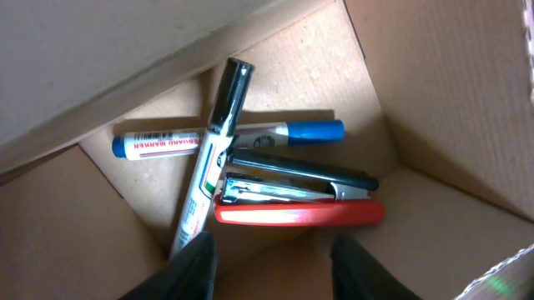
Picture-wise, is the dark cap at (232, 86) up or down from the white marker at (218, 138)?
up

Would a leftward move of the gripper carry it away from the white marker at (218, 138)? (yes/no)
no

Hey, can you tell whether the gripper is left or right of the dark cap at (232, 86) in this picture?
right

